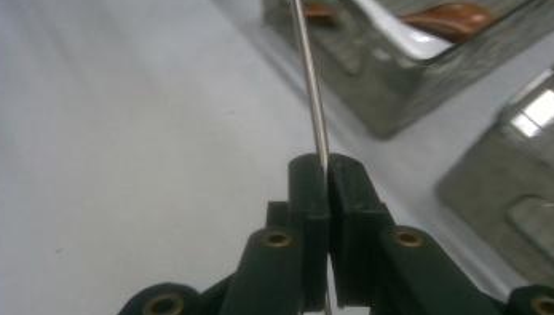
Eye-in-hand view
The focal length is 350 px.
farther target (pixel (435, 171), pixel (249, 10)) - pixel (249, 10)
range to pixel (380, 15) - 26.7 centimeters
line length pixel (160, 168) to pixel (45, 141) - 8.1 centimeters
lens-to-pixel (181, 167) distance - 22.6 centimeters
